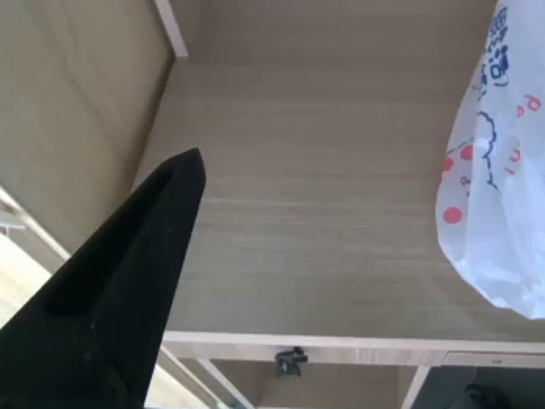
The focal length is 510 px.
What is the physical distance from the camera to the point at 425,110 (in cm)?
53.3

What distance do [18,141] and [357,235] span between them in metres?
0.27

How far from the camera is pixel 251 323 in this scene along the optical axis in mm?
432

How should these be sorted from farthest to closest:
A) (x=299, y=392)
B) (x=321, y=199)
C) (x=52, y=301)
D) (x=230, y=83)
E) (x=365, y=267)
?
1. (x=299, y=392)
2. (x=230, y=83)
3. (x=321, y=199)
4. (x=365, y=267)
5. (x=52, y=301)

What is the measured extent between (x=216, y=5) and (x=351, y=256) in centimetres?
37.8

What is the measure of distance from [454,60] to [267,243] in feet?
1.00

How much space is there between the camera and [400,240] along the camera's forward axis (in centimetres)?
45.5

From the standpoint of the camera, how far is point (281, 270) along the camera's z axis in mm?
454

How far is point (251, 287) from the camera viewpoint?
1.472 feet

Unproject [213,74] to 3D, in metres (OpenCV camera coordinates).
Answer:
(-0.065, -0.143, 0.588)

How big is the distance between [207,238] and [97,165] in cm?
11.9

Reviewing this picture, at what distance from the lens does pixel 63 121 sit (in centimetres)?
43.9

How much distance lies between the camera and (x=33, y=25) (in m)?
0.39

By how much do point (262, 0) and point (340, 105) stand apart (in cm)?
20.0

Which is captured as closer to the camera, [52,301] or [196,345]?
[52,301]

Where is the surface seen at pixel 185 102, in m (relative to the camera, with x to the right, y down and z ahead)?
(-0.092, -0.108, 0.570)

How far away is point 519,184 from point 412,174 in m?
0.13

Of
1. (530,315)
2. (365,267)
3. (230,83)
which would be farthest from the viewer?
(230,83)

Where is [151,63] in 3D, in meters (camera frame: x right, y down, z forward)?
(-0.126, -0.148, 0.567)

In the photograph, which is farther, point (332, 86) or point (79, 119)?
point (332, 86)

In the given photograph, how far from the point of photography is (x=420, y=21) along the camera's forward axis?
60.7 centimetres

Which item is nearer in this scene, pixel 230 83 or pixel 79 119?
pixel 79 119

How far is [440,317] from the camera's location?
1.356 ft
